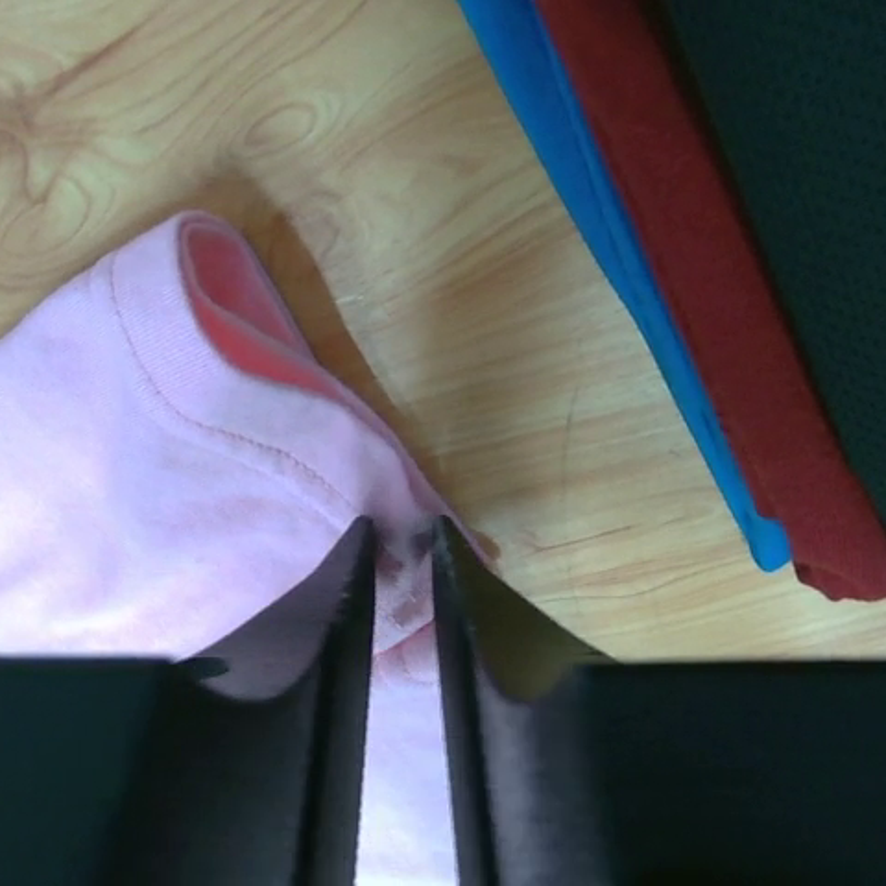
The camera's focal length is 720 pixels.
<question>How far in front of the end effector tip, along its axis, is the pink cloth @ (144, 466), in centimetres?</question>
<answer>1.0 cm</answer>
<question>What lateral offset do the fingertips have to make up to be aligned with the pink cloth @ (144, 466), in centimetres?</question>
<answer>5.3 cm to the left</answer>
